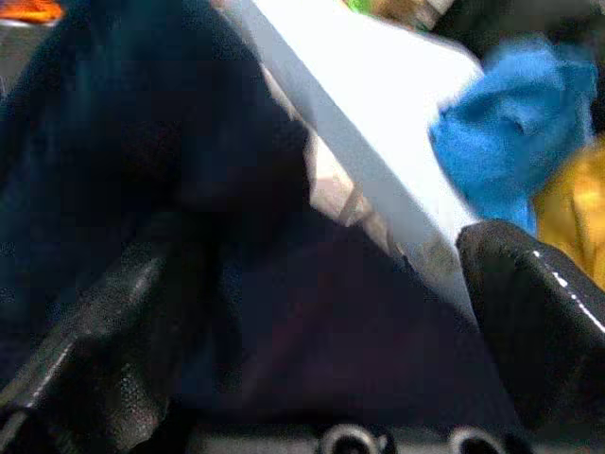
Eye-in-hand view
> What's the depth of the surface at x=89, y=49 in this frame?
approximately 66 mm
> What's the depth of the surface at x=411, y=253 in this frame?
approximately 332 mm
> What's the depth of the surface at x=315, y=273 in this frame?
approximately 95 mm
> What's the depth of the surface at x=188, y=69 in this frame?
approximately 68 mm
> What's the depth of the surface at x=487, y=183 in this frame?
approximately 375 mm
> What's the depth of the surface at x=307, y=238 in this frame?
approximately 95 mm
